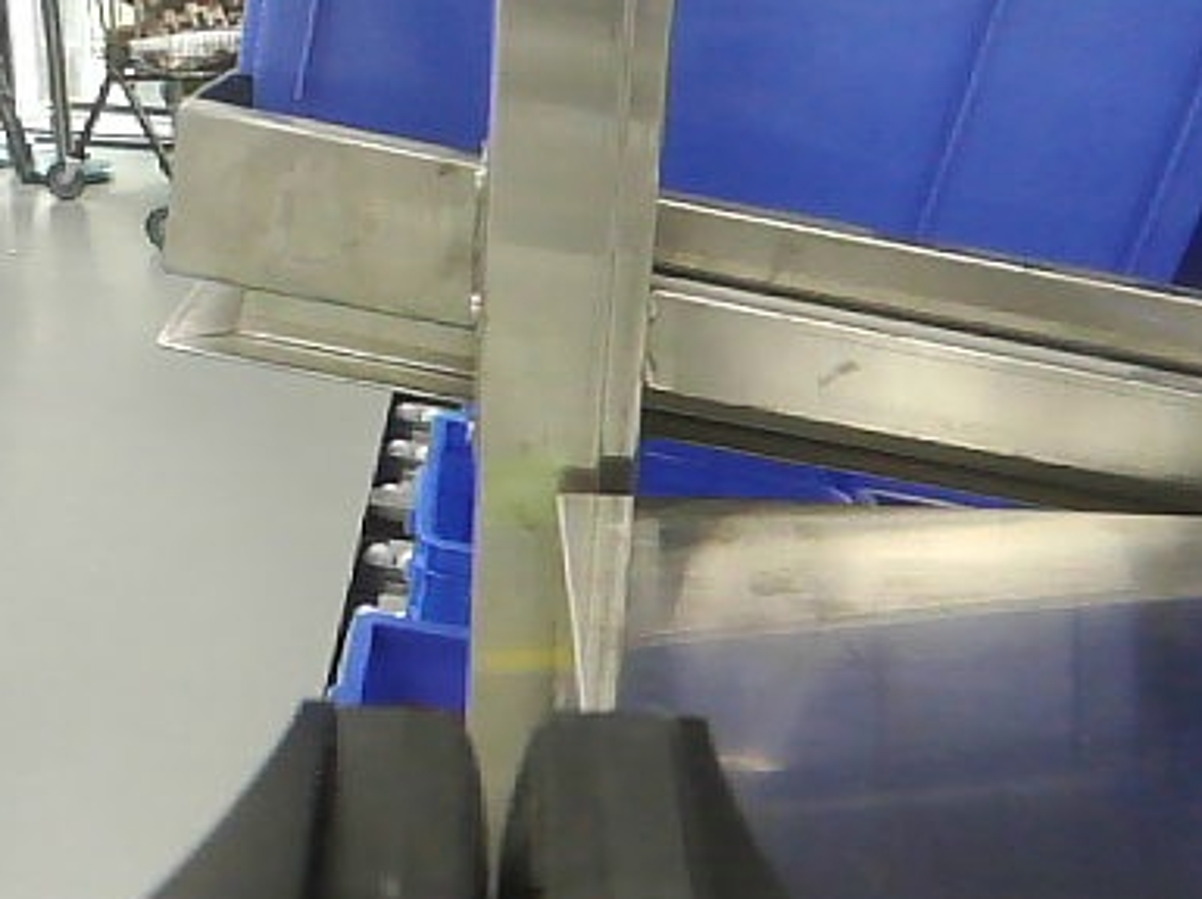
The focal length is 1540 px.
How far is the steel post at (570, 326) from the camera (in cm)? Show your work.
True span ≈ 6.1 cm
Opposite edges: (479, 322), (644, 330)
Span in pixels = √((644 - 479)² + (330 - 322)²) = 165 px
Distance = focal length · true span / span in pixels = 1540 · 6.1 / 165 = 56.9 cm
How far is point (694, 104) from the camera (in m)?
0.681
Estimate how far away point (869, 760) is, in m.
0.387
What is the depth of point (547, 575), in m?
0.597
